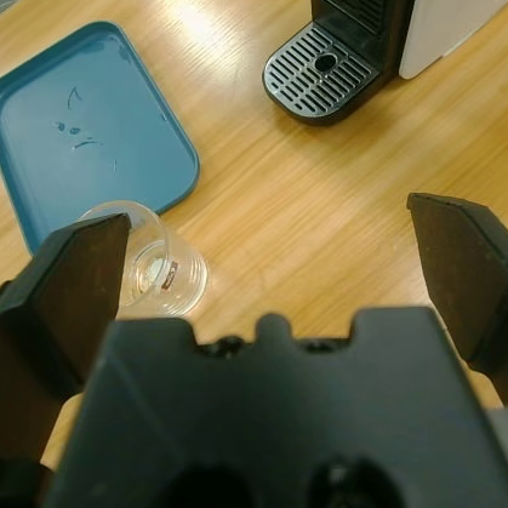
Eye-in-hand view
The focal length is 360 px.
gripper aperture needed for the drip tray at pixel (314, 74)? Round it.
About 7 cm, judging by the image.

